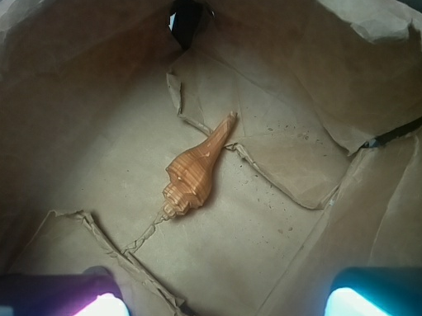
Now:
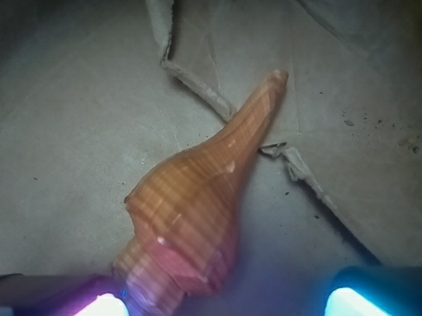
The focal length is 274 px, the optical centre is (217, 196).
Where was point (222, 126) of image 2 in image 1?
[206, 138]
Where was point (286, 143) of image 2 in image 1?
[237, 143]
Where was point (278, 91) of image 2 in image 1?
[231, 121]
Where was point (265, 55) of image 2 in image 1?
[225, 103]
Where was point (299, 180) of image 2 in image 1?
[242, 158]
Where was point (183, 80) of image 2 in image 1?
[188, 121]
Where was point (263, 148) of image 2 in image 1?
[226, 146]
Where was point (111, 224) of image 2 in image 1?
[162, 186]
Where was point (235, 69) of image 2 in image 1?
[211, 112]
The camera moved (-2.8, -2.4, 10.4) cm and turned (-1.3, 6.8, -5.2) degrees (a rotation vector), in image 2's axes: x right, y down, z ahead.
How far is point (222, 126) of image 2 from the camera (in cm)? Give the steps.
Same point in image 1: (206, 138)
Lens distortion: small
Corrected for the turn = (206, 138) rotated by (1.3, -6.8, 5.2) degrees = (179, 129)
Shift in x = 179 − 222 = -43 px
Pixels from centre = 179 − 217 = -38 px
Depth = (focal length × move right − pixels from centre × move ahead) / shift = (274 × (-2.8) − (-38) × 10.4) / (-43) = (-767.2 − (-395.2)) / (-43) = -372 / (-43) = 8.7 cm
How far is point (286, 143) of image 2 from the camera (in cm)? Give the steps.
Same point in image 1: (237, 143)
Lens distortion: small
Corrected for the turn = (237, 143) rotated by (1.3, -6.8, 5.2) degrees = (210, 137)
Shift in x = 210 − 286 = -76 px
Pixels from centre = 210 − 217 = -7 px
Depth = (focal length × move right − pixels from centre × move ahead) / shift = (274 × (-2.8) − (-7) × 10.4) / (-76) = (-767.2 − (-72.8)) / (-76) = -694.4 / (-76) = 9.1 cm
